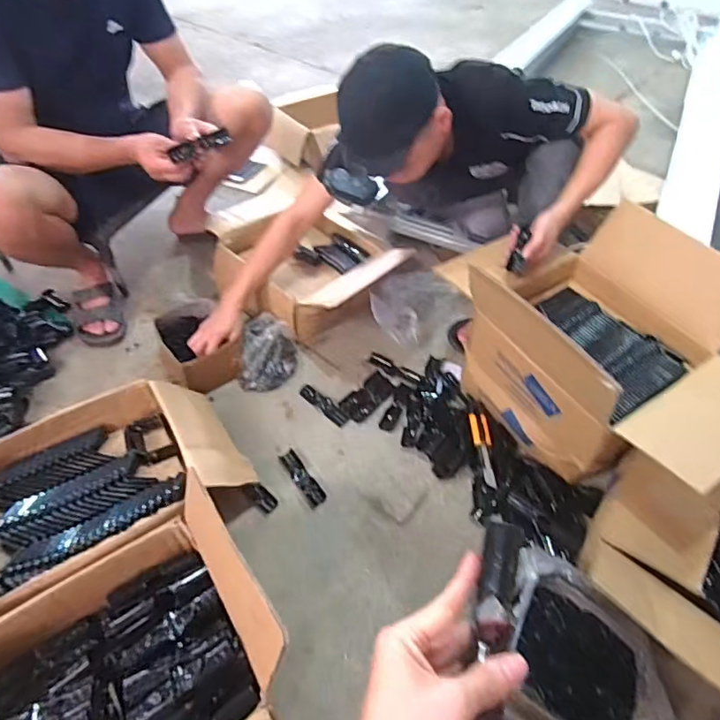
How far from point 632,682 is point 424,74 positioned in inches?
37.73

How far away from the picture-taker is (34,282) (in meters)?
1.45

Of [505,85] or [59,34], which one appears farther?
[59,34]

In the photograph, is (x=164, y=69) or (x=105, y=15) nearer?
(x=105, y=15)

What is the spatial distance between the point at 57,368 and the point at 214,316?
36.9cm

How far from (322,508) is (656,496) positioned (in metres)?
0.55

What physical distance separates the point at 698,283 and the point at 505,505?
509 millimetres

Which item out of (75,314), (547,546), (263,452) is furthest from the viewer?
(75,314)

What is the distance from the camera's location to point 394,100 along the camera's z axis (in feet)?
2.78

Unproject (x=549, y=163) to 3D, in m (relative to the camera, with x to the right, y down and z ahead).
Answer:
(0.377, -0.392, 0.994)

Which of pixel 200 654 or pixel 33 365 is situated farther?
pixel 33 365

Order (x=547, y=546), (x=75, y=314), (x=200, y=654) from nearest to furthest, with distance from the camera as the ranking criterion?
(x=200, y=654), (x=547, y=546), (x=75, y=314)

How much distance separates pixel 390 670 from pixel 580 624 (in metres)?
0.57

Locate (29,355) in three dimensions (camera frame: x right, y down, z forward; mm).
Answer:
(-736, -15, 1187)

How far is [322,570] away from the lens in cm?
89.8

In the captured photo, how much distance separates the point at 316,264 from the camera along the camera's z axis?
132.2cm

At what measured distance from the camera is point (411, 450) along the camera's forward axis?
1.04 metres

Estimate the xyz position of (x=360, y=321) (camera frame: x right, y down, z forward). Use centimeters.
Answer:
(0.2, -9.7, 124.2)

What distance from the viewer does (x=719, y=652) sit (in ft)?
2.13

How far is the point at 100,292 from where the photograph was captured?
1.31m

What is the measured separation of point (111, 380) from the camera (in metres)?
1.17

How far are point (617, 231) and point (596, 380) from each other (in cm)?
39.3

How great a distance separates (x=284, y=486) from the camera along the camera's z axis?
0.99 meters
